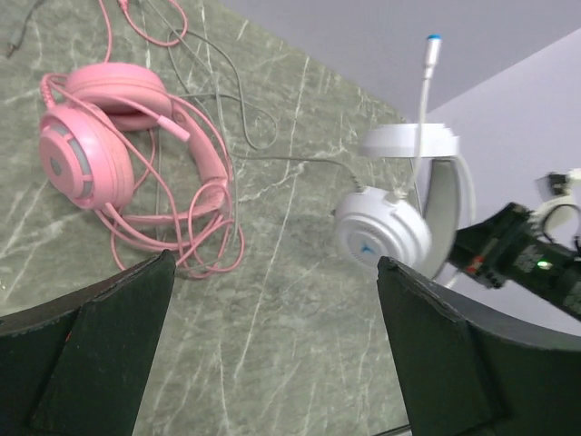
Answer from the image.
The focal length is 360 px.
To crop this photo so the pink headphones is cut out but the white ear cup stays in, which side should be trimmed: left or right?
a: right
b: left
b: left
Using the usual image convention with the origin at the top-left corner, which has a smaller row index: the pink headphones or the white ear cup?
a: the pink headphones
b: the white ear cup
a: the pink headphones
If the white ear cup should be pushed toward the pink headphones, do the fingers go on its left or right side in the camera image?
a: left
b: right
b: right
